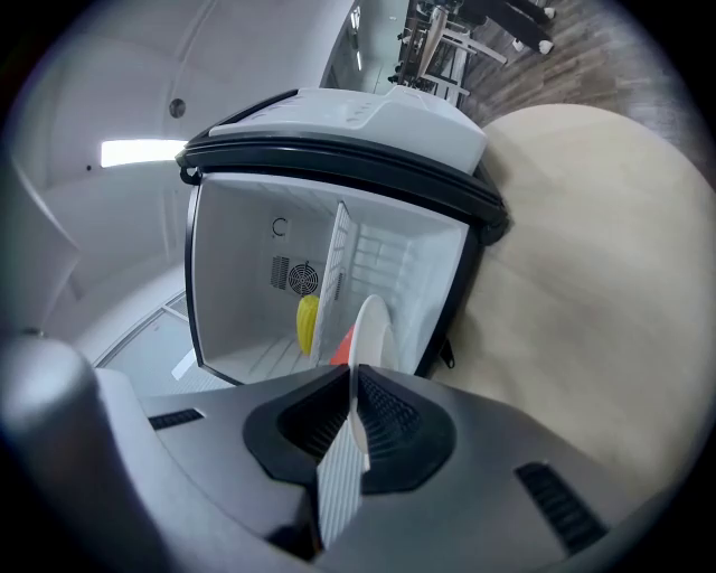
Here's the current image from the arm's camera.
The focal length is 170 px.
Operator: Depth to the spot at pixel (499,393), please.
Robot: I'd say 13.4 centimetres.
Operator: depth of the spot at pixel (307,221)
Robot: The spot at pixel (307,221) sits about 39.9 centimetres away.
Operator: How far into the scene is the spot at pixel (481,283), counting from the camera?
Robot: About 21.8 centimetres from the camera.
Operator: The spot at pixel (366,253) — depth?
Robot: 41.3 centimetres or so.
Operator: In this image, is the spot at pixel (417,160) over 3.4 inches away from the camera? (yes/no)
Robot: yes
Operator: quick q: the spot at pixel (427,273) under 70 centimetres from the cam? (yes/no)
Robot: yes
